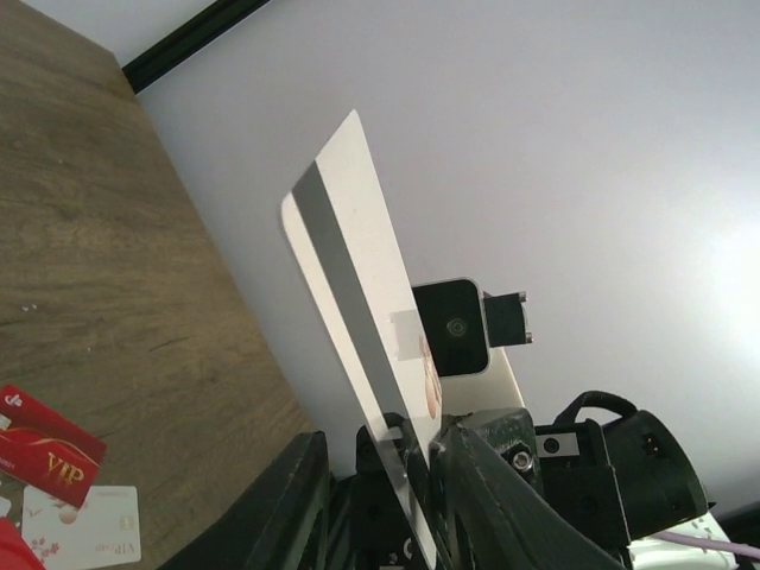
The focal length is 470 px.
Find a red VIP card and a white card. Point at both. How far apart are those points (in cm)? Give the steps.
Red VIP card: at (49, 451), depth ~ 31.8 cm
White card: at (96, 534), depth ~ 32.0 cm
Difference in the image plane ~ 6.7 cm
Depth difference = 32.0 - 31.8 = 0.2 cm
Total distance = sqrt(difference in the image plane**2 + depth difference**2) = sqrt(6.7**2 + 0.2**2) = 6.7 cm
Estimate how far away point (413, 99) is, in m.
0.694
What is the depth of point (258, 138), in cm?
73.4
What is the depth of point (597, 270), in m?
0.668
